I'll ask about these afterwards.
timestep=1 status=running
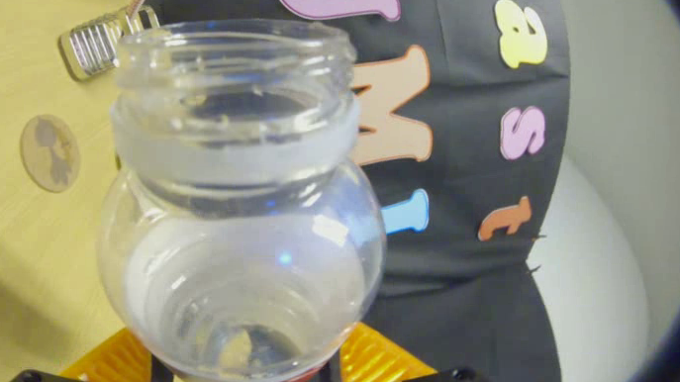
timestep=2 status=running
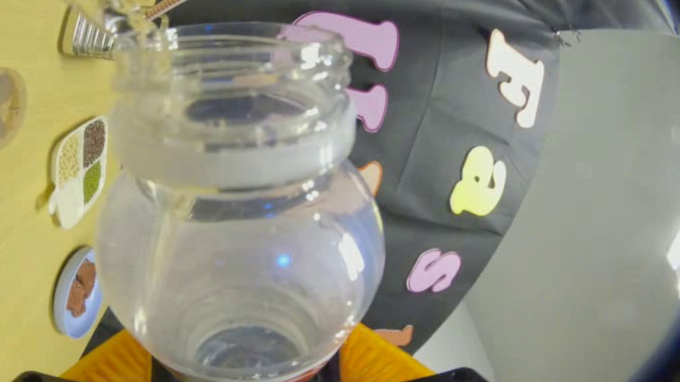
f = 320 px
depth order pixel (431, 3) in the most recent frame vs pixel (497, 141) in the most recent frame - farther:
pixel (497, 141) in the most recent frame
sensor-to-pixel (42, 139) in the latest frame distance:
241 mm
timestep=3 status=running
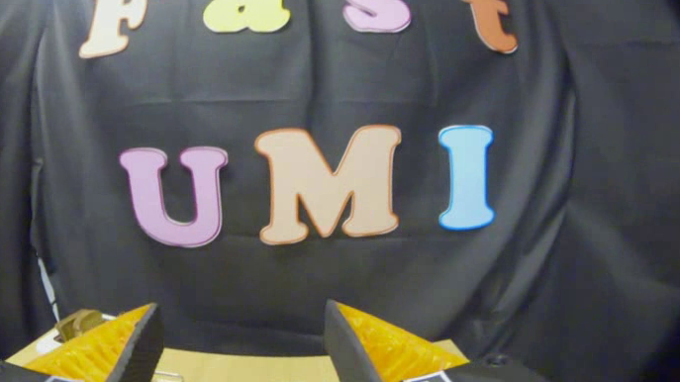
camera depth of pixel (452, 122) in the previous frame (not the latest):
927 mm
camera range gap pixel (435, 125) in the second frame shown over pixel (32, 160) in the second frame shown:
682 mm
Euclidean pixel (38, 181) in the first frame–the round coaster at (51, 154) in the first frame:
39 mm
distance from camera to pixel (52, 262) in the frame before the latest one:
291 mm
